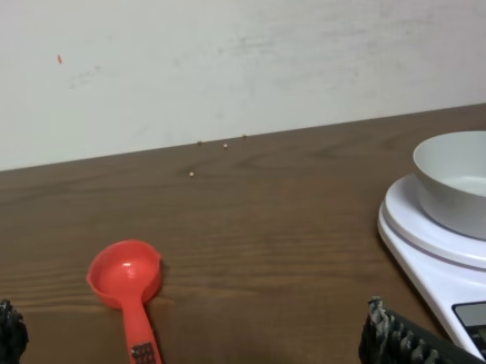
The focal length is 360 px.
1. What is the distance between the camera and the scoop at 124,271? Give it in mm.
339
2. how far the bowl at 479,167 from gripper fingers
Give it in mm.
358
3. Is the scoop at 124,271 further left than the gripper is?
yes
4. What lateral offset do the fingertips have to make up to be aligned with the scale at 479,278? Give it in mm.
209 right
5. find the forward offset of the scale from the fingertips along the tool axis
Give it in mm.
140
